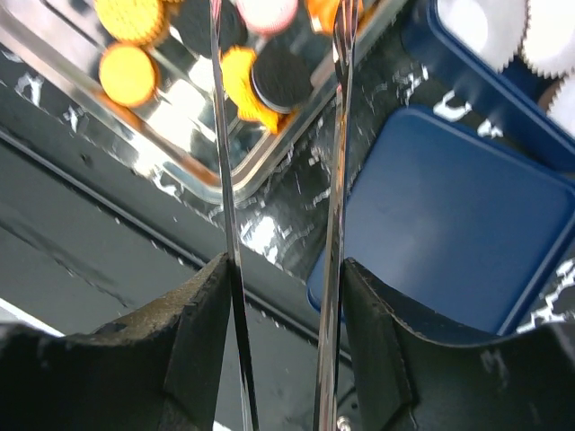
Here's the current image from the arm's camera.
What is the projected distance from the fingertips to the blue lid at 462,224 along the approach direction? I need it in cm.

10.5 cm.

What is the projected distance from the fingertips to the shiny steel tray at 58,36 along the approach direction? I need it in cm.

19.6 cm.

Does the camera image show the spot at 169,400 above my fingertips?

No.

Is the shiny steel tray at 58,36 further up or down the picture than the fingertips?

Up.

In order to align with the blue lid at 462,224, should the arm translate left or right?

Right.

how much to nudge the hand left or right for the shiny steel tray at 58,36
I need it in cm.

17.4 cm left.

